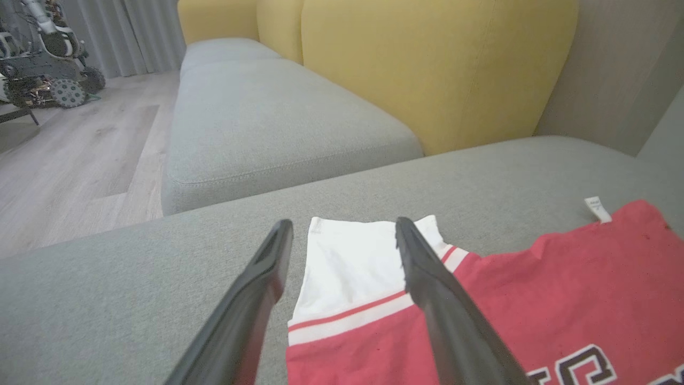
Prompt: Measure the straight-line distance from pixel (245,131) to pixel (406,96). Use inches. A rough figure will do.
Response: 16 inches

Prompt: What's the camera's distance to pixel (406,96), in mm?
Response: 687 millimetres

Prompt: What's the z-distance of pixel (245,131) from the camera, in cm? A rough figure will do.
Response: 55 centimetres

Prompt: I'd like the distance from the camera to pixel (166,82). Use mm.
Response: 2414 millimetres

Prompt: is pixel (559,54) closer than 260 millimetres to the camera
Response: no

